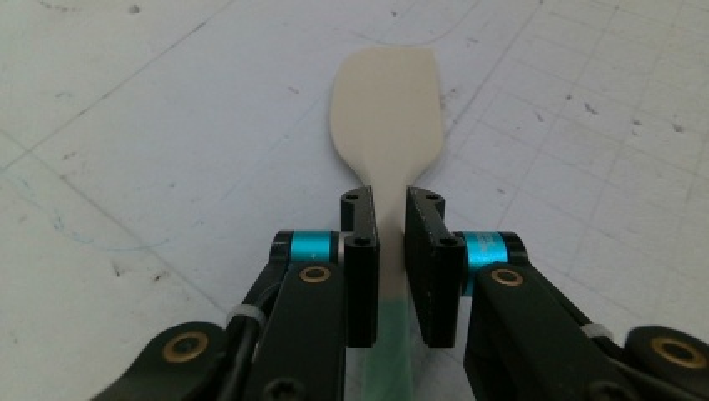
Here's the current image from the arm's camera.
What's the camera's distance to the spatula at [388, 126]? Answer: 13.0 cm
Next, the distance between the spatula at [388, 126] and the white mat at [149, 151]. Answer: 9.1 cm
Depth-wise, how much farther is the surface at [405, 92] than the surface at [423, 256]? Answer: 6.4 cm
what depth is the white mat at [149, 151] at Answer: 13.8 cm
